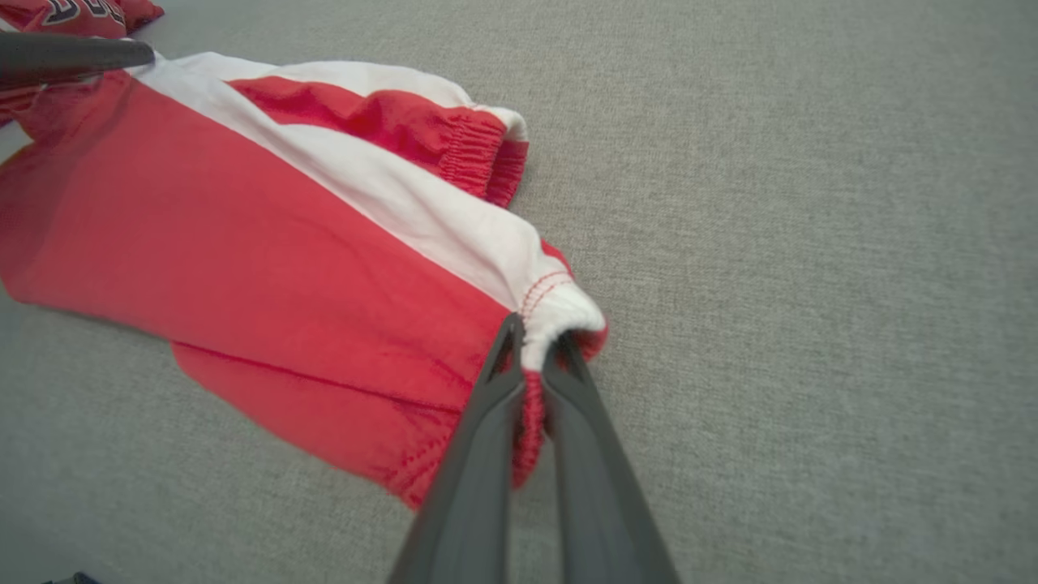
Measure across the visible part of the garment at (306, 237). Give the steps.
Physical span ≈ 14.7 cm
Opposite edges: (223, 398), (395, 67)
Span in the image = √((395 − 223)² + (398 − 67)²) = 373 px
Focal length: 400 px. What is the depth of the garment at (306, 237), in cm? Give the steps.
Depth = focal length × physical span / span in the image = 400 × 14.7 / 373 = 15.8 cm
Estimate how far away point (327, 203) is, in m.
0.153
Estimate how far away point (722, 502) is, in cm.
10.1
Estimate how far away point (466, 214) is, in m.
0.130
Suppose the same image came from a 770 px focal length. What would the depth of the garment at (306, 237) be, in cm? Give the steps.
Depth = focal length × physical span / span in the image = 770 × 14.7 / 373 = 30.3 cm
